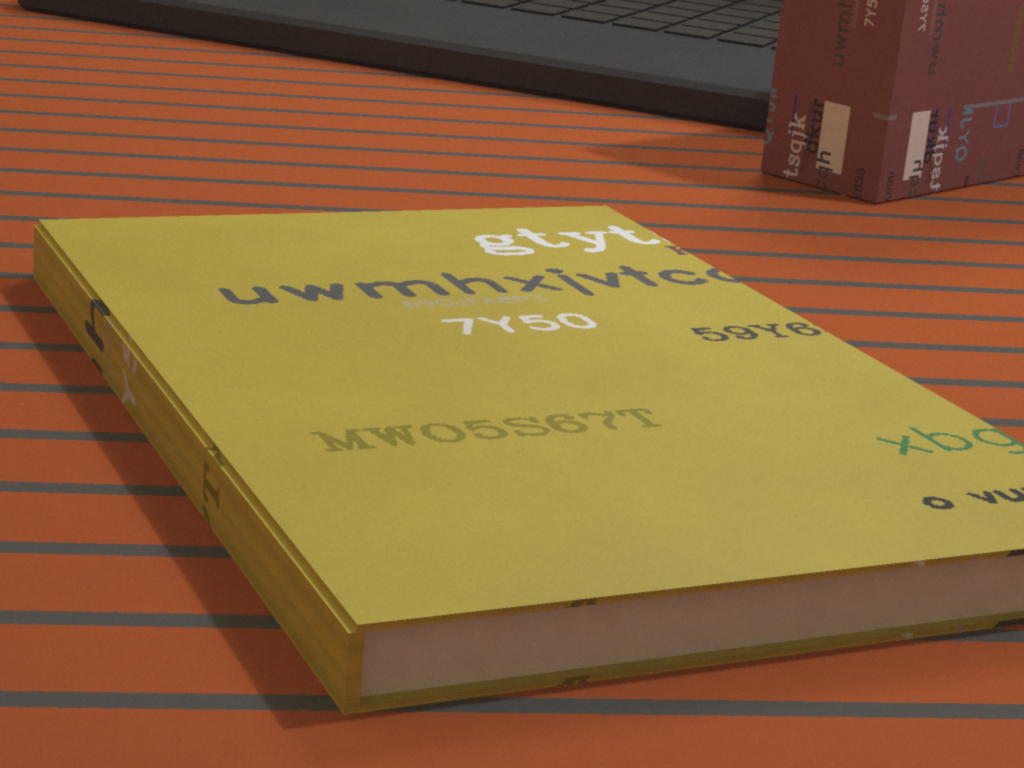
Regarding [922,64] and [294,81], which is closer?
[922,64]

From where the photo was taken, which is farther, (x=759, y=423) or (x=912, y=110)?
(x=912, y=110)

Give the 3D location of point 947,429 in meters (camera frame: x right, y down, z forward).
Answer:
(0.070, 0.007, 0.320)

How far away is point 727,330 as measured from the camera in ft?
1.186

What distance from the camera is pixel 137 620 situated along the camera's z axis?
25.8cm

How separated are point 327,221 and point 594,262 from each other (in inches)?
2.21

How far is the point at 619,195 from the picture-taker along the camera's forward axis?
50.5 centimetres

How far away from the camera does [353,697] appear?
9.42 inches

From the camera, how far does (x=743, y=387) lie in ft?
1.088

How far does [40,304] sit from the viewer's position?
38.0cm

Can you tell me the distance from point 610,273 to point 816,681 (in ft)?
0.481

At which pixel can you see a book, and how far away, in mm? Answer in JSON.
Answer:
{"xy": [533, 447], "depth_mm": 297}

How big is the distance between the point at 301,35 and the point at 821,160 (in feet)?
0.649

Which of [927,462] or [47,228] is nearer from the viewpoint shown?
[927,462]

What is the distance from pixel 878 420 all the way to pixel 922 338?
0.092 meters

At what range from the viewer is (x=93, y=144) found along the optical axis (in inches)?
20.00

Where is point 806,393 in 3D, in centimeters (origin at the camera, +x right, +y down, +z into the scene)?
(4.9, 0.2, 33.2)

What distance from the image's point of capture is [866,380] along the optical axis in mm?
341
